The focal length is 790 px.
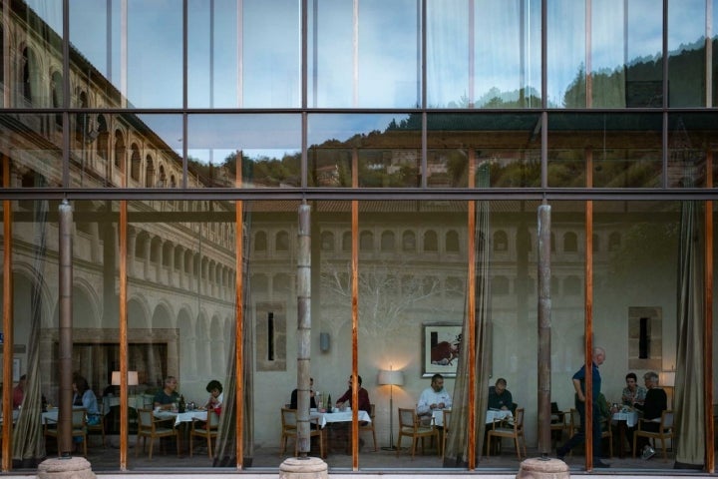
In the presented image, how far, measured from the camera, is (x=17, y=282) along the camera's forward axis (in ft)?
42.8

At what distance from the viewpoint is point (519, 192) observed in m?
12.6

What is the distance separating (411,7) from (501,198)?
138 inches

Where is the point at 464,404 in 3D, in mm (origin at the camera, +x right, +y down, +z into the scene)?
(1735, 2721, 13070)

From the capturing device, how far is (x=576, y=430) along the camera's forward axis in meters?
13.0

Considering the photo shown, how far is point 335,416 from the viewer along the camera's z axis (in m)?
13.2

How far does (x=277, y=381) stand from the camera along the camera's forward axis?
13.5m

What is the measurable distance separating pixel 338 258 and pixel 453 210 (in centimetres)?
213

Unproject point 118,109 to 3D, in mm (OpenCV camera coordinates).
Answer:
(-3864, -2088, 12719)

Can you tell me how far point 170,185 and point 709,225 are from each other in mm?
8793

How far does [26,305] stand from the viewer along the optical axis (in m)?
13.1

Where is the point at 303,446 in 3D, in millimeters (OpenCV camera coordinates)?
(-836, 3126, 11977)

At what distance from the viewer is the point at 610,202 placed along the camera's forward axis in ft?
43.1

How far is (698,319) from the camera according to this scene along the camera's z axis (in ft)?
42.8

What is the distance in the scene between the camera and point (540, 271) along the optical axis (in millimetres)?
12109

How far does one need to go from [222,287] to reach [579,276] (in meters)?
5.93

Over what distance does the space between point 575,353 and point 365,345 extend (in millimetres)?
3548

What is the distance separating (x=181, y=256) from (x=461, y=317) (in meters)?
4.81
